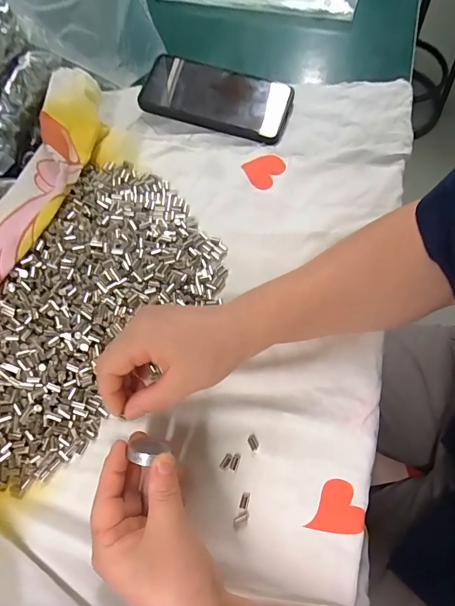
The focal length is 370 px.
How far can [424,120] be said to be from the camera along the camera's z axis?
148.5 cm

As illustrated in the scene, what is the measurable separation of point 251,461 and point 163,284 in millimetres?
183

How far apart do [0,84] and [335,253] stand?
368mm

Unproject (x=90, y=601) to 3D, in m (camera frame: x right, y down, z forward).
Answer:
(-0.100, 0.215, 0.222)

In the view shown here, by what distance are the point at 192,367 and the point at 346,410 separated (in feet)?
0.455

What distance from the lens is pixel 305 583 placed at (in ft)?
0.741

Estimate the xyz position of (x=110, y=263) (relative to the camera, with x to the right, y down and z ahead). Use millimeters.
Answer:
(-106, -26, 363)

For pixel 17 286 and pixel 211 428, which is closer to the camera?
pixel 211 428

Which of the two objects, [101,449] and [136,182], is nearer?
[101,449]

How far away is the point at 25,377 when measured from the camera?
1.036 ft

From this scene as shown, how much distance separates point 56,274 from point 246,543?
0.288 meters

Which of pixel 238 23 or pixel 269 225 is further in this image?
pixel 238 23

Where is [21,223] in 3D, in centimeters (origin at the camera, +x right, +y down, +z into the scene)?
(-18.4, -6.0, 37.2)

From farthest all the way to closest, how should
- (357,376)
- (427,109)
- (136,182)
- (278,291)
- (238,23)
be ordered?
1. (427,109)
2. (238,23)
3. (136,182)
4. (357,376)
5. (278,291)

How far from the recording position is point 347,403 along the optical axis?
294 millimetres

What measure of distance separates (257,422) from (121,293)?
0.172 meters

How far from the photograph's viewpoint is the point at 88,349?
0.328 metres

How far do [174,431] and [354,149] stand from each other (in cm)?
35.2

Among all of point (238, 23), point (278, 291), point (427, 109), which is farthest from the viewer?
point (427, 109)

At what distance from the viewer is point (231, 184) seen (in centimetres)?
42.6

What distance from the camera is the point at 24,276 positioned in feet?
1.170

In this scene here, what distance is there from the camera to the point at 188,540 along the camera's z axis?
0.201m

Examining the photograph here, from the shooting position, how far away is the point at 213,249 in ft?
1.274
